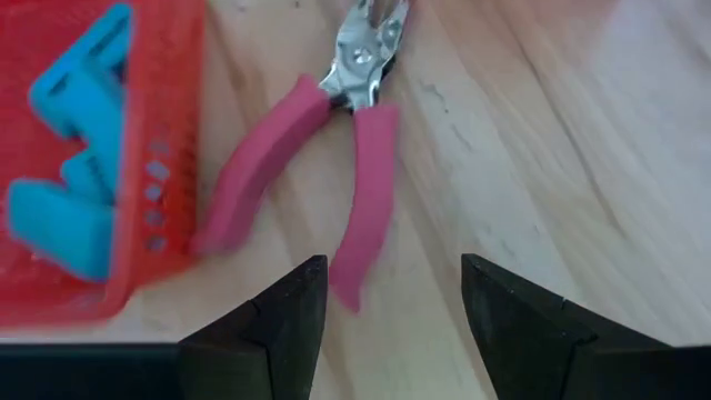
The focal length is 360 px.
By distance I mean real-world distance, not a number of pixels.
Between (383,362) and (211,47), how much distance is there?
0.147 metres

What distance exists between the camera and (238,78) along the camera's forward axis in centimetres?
15.3

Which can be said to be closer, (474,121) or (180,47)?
(180,47)

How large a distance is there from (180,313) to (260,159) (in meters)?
0.064

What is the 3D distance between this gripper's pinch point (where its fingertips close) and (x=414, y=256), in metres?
0.027

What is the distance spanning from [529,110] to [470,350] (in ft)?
0.317

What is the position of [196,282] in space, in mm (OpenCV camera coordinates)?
(-61, 29, 134)

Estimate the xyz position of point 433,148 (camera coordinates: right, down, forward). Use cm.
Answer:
(3.0, -2.2, 14.3)

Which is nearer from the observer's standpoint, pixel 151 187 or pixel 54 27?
pixel 151 187

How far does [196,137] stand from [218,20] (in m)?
0.058

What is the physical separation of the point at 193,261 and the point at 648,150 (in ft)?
0.592

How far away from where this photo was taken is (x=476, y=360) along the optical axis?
126 millimetres

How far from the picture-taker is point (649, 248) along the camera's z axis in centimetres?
13.2

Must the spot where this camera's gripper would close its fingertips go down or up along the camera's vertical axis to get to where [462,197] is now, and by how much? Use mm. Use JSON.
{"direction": "up", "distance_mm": 22}

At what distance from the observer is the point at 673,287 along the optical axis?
0.129m

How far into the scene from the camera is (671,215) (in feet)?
0.442

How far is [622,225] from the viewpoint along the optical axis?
135 millimetres

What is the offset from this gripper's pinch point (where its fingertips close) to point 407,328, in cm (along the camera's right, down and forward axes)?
(0.7, 2.5, 1.9)

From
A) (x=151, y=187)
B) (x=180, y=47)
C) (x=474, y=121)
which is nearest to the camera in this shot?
(x=151, y=187)

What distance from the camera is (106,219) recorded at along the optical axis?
115 mm

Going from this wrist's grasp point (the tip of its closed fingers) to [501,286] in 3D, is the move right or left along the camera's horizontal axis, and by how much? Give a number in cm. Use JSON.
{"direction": "right", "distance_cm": 2.2}

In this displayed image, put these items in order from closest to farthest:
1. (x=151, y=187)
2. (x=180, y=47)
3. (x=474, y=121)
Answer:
(x=151, y=187), (x=180, y=47), (x=474, y=121)

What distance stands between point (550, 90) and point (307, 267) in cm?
12.4

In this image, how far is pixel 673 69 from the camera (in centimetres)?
14.8

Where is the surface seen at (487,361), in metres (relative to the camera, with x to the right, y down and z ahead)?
(0.032, 0.039, 0.089)

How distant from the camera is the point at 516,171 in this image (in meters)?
0.140

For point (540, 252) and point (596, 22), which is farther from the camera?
point (596, 22)
